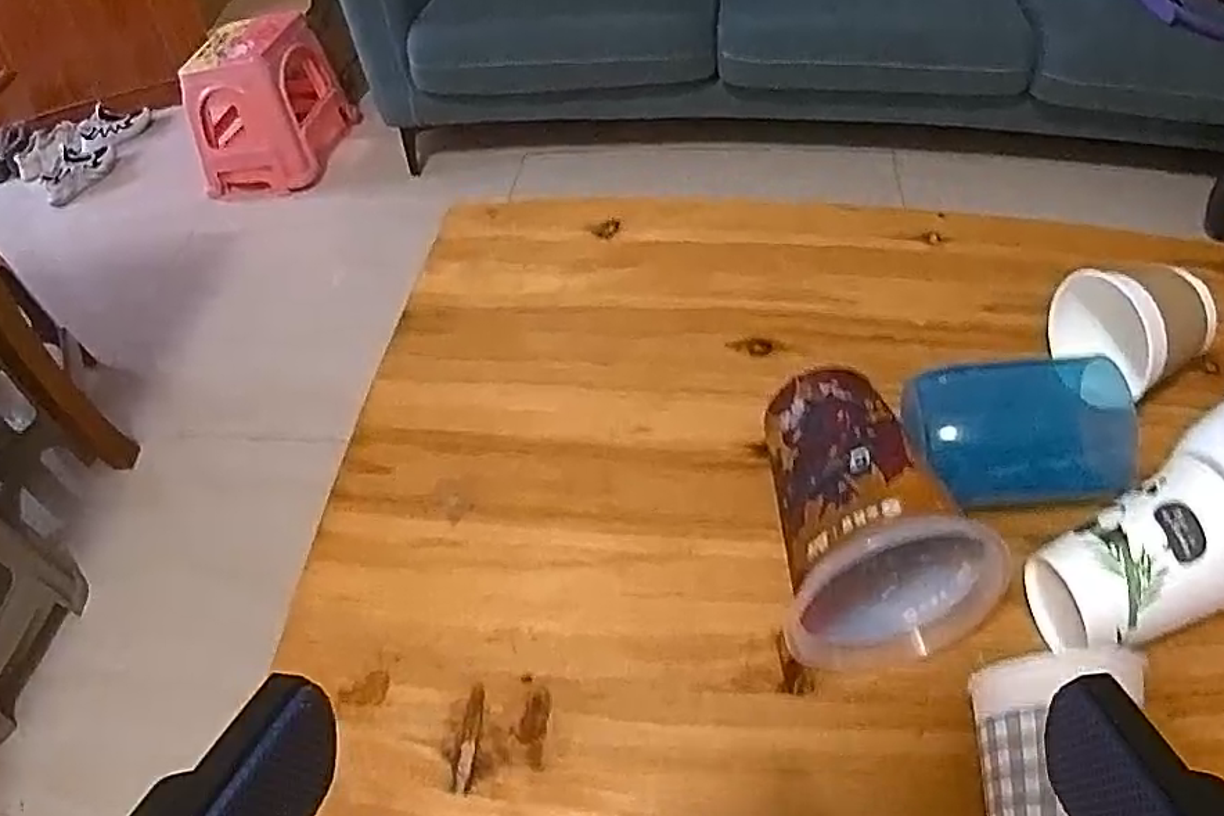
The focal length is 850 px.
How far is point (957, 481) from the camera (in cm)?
35.2
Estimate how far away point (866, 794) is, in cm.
30.1
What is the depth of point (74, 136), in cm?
188.3
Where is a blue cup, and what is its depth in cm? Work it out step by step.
Pixel: (1029, 428)
Edges: (1014, 359), (1025, 503)
Apparent size = sqrt((1025 - 1014)^2 + (503 - 359)^2) = 144 px
True size ≈ 6.3 cm
Distance from the camera = focal length * true size / apparent size = 850 * 6.3 / 144 = 37.2 cm
